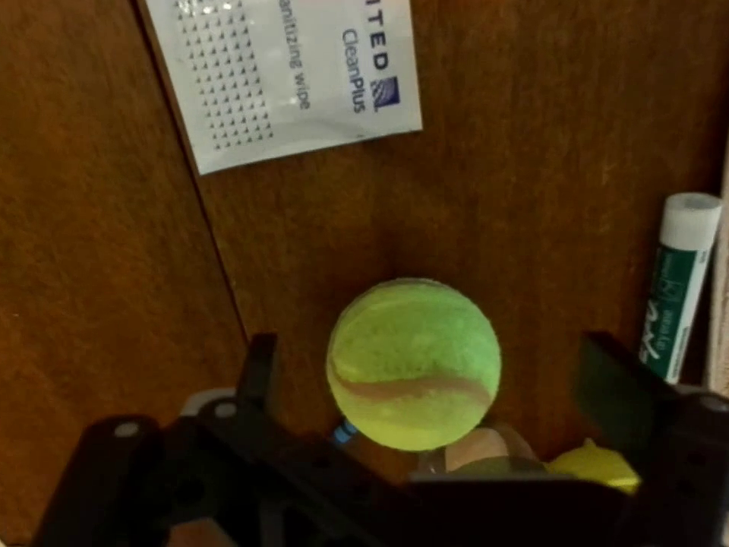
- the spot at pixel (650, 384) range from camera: 131 millimetres
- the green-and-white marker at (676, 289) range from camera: 232 millimetres
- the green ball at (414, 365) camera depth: 185 millimetres
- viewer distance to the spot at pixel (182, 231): 206 millimetres
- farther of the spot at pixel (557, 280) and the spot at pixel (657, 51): the spot at pixel (557, 280)
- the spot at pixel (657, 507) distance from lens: 81 millimetres
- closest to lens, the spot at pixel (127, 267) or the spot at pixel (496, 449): the spot at pixel (127, 267)
